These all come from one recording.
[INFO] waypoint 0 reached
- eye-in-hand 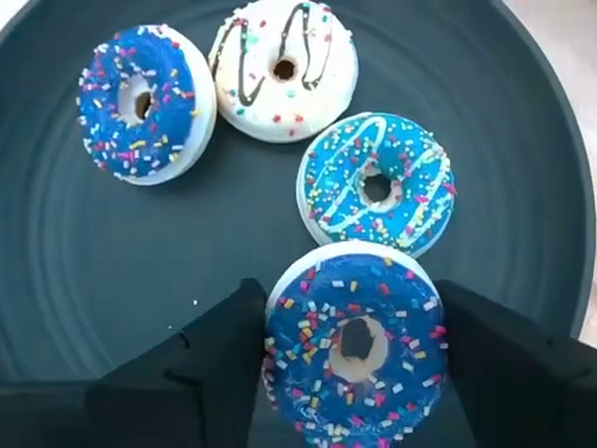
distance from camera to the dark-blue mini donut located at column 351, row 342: 9.8 cm.
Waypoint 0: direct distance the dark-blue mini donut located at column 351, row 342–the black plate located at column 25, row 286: 10.8 cm.
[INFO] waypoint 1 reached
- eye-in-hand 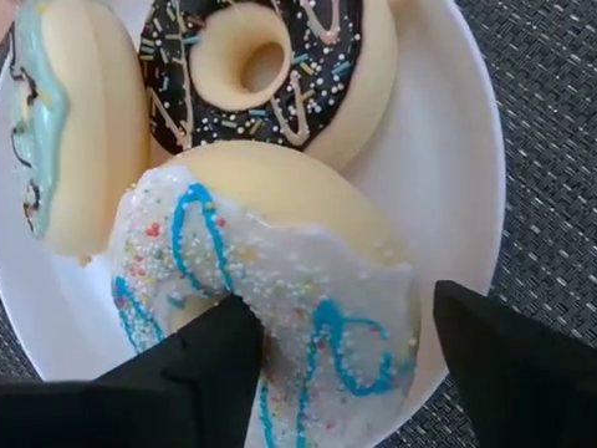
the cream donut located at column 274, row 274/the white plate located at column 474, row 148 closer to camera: The cream donut.
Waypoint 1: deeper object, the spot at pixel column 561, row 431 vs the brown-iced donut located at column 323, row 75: The brown-iced donut located at column 323, row 75.
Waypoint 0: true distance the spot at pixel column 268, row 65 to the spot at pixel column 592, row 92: 11.6 cm.
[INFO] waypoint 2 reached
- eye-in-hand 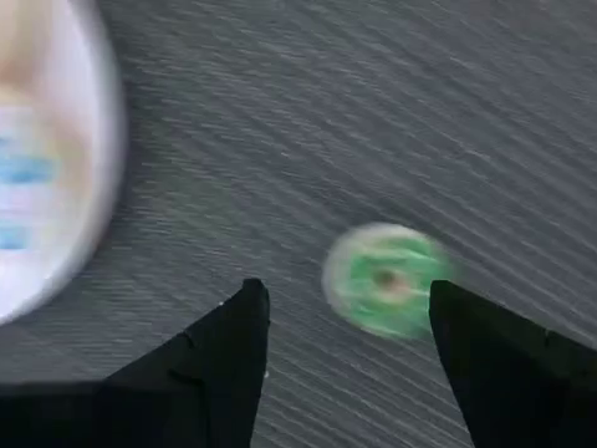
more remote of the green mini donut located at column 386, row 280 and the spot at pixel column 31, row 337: The spot at pixel column 31, row 337.
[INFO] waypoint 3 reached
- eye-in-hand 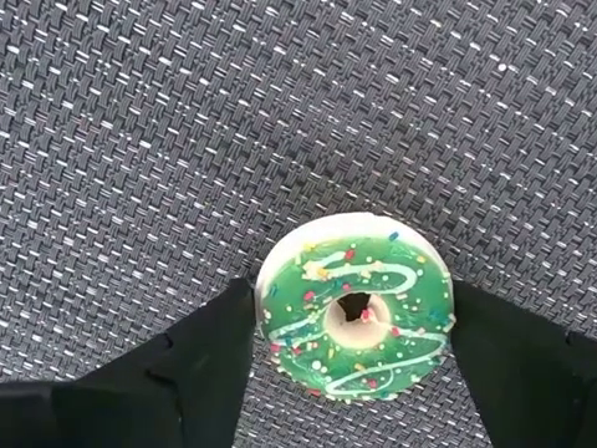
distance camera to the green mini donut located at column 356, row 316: 9.8 cm.
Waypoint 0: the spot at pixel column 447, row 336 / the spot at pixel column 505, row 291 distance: 3.8 cm.
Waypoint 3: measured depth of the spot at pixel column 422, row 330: 9.0 cm.
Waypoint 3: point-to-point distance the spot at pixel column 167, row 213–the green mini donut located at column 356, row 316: 5.6 cm.
